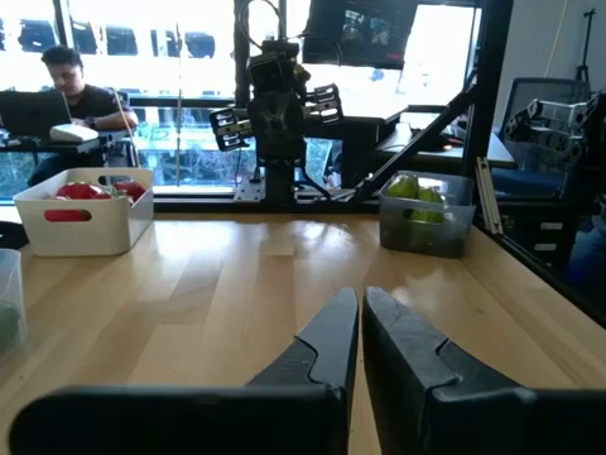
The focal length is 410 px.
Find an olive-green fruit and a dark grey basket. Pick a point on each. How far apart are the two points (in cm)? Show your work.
Olive-green fruit: pixel (403, 188), depth ≈ 65.7 cm
Dark grey basket: pixel (434, 239), depth ≈ 59.9 cm
Offset in the image plane ≈ 8.7 cm
Depth offset = 65.7 − 59.9 = 5.8 cm
Distance = √(offset in the image plane² + depth offset²) = √(8.7² + 5.8²) = 10.5 cm
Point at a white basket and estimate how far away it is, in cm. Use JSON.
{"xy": [102, 235], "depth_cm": 55.6}
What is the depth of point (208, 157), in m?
3.43
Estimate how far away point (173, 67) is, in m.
3.28
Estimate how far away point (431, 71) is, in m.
3.50
